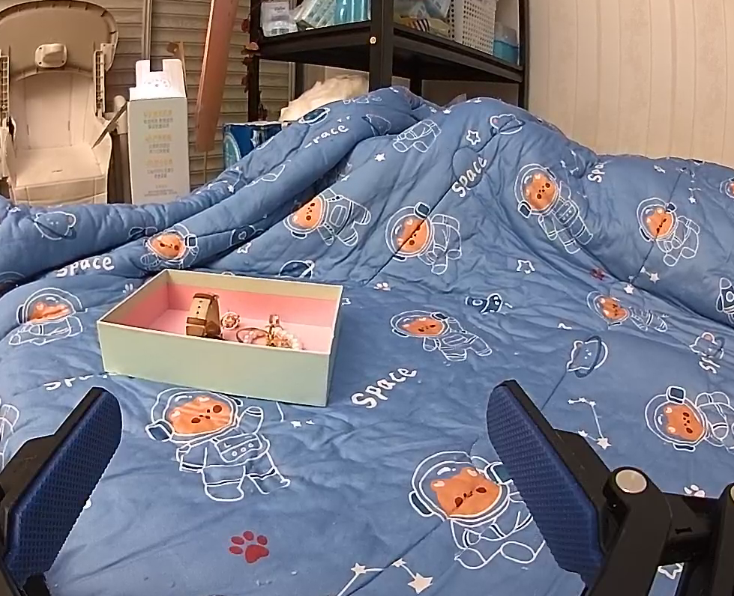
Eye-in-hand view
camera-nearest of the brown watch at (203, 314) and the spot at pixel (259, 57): The brown watch at (203, 314)
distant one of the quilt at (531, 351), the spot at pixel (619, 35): The spot at pixel (619, 35)
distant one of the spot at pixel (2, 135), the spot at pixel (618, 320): The spot at pixel (2, 135)
